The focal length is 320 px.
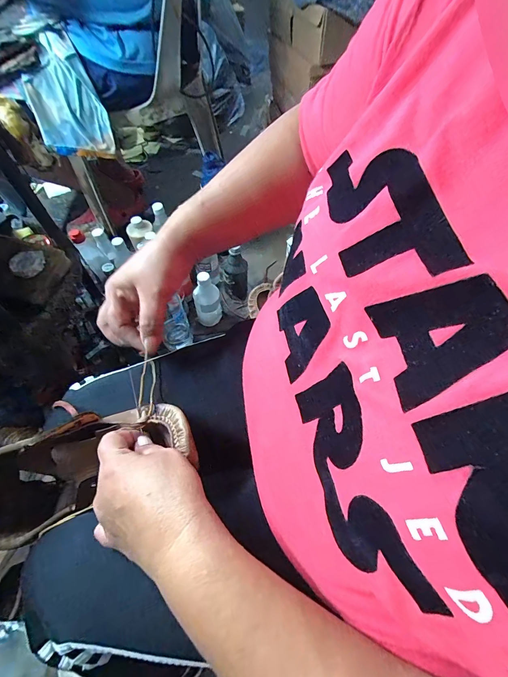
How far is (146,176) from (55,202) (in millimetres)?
349

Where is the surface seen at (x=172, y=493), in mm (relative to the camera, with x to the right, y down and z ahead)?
(-55, 105, 214)

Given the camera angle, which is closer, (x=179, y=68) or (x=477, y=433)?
(x=477, y=433)

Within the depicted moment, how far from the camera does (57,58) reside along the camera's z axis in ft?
2.10

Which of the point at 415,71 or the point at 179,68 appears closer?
the point at 415,71

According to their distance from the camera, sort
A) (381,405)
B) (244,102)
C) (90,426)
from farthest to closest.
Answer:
(244,102), (90,426), (381,405)

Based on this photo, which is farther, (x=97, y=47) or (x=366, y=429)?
(x=97, y=47)

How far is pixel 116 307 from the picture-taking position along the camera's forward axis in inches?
12.11

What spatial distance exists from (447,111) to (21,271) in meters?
0.63

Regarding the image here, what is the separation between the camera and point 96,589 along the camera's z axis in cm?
27.1

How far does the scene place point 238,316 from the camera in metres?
0.92

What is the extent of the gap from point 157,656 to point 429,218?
36.1 centimetres

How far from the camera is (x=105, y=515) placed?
9.06 inches

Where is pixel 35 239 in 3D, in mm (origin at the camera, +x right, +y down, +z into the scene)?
(-448, -204, 647)

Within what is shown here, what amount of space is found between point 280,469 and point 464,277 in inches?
6.37

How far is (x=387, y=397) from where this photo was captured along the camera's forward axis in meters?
0.14

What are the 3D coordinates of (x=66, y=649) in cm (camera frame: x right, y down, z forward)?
(-15.4, 25.6, 26.0)

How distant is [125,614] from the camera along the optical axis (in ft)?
0.86

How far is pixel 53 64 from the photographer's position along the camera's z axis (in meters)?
0.64

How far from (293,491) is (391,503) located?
0.09 metres

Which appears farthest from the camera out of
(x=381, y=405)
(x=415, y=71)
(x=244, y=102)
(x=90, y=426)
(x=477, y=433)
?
(x=244, y=102)

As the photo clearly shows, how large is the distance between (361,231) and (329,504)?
147mm

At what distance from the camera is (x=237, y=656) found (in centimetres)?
16.1
